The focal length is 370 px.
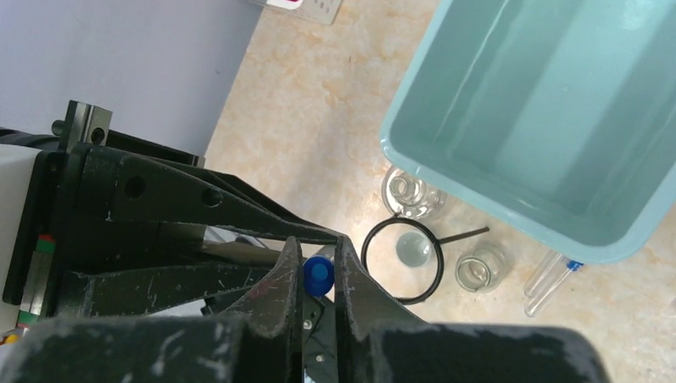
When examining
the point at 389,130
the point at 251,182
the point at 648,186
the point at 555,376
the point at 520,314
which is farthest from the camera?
the point at 251,182

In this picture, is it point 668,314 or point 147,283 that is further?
point 668,314

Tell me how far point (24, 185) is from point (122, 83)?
0.545m

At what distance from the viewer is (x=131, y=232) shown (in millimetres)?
138

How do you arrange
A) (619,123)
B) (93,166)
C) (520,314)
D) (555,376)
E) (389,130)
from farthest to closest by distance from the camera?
(520,314) → (619,123) → (389,130) → (93,166) → (555,376)

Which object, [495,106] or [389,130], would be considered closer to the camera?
[389,130]

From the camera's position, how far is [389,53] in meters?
0.499

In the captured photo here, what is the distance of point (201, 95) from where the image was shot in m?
0.680

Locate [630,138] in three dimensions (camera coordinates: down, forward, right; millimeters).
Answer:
(-52, 357, 286)

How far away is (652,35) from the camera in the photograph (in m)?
0.354

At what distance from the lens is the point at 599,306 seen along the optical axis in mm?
366

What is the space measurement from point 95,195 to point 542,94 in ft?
1.409

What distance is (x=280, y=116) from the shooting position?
592 millimetres

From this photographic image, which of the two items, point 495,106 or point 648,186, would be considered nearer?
point 648,186

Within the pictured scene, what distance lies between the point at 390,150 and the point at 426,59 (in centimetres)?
8.5

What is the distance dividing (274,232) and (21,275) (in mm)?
89

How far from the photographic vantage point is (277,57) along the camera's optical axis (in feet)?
1.976

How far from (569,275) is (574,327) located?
54 mm

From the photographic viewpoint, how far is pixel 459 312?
1.427 ft

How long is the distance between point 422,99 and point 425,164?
0.069m

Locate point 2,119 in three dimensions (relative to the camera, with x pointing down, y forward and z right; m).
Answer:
(-0.096, 0.474, -0.447)

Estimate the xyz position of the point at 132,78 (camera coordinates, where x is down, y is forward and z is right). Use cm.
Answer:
(-18.0, 57.4, -32.8)

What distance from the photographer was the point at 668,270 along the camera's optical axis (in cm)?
34.1
